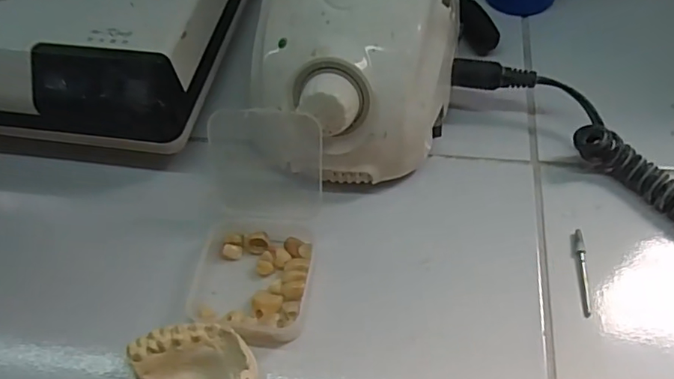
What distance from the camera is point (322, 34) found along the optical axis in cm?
25.9

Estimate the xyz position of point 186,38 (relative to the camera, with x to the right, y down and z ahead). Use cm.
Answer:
(-8.1, -8.1, 28.3)

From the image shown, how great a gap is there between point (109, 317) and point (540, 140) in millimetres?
478

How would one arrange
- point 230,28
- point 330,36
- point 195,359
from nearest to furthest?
point 195,359 → point 330,36 → point 230,28

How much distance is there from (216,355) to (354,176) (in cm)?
11.4

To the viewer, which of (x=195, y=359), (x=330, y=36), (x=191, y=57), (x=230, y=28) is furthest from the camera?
(x=230, y=28)

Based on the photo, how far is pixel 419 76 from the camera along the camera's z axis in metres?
0.262

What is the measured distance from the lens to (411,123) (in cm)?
26.7

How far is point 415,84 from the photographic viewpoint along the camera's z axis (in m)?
0.261

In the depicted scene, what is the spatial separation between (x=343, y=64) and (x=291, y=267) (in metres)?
0.104

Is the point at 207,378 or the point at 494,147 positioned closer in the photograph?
the point at 207,378

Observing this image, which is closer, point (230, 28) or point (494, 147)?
point (494, 147)

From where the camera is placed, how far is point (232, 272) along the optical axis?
0.900 feet

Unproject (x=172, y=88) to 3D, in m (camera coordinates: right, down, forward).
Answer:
(-0.086, -0.053, 0.277)

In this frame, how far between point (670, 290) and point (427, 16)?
18.4cm

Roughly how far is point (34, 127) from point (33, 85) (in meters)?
0.030

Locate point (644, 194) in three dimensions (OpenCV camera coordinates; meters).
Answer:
(0.159, 0.003, 0.273)

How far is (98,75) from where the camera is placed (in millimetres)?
272

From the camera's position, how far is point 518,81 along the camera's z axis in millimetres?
293

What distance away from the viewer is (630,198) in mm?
277

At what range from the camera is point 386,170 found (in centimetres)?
28.0

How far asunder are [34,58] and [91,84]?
0.034 meters

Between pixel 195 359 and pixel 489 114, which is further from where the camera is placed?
pixel 489 114
